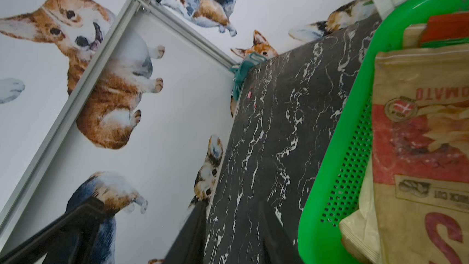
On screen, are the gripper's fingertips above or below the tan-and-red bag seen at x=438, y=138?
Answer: below
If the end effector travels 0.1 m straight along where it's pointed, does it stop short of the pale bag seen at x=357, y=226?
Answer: no
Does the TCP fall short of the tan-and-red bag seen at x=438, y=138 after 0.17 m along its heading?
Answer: no
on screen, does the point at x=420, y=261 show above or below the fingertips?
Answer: below
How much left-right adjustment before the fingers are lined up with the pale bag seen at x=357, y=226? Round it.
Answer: 0.15 m right
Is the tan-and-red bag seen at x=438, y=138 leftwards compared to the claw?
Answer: no
